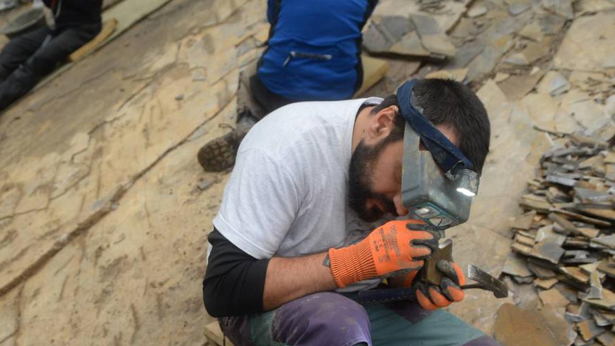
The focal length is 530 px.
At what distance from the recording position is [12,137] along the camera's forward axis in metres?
4.59

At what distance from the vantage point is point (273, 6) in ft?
11.9

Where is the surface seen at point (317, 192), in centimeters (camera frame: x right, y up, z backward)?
(3, -7, -187)

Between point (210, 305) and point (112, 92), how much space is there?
3617mm

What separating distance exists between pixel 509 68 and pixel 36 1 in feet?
18.2

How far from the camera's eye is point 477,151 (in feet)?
5.85

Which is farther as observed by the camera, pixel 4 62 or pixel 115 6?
pixel 115 6

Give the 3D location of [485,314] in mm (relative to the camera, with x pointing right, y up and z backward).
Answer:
(829, -671, -2554)

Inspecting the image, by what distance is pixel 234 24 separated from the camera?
5.46 metres

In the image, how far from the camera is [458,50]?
449 centimetres

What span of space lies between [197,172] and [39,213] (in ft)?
3.98

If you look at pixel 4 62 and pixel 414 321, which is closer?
pixel 414 321

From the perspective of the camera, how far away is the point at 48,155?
421 cm

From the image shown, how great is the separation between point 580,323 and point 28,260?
314 centimetres

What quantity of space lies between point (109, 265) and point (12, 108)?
9.43 feet

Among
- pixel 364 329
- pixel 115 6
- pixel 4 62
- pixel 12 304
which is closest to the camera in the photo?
pixel 364 329

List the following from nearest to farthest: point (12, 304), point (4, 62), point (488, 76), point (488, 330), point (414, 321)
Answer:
point (414, 321), point (488, 330), point (12, 304), point (488, 76), point (4, 62)

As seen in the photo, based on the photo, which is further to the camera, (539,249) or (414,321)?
(539,249)

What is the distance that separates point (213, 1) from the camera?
603cm

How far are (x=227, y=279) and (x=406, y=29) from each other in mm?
3558

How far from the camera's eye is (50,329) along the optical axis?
110 inches

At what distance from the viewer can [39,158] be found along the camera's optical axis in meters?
4.20

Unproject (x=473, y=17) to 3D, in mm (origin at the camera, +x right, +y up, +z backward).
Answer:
(1400, 1327, -4840)
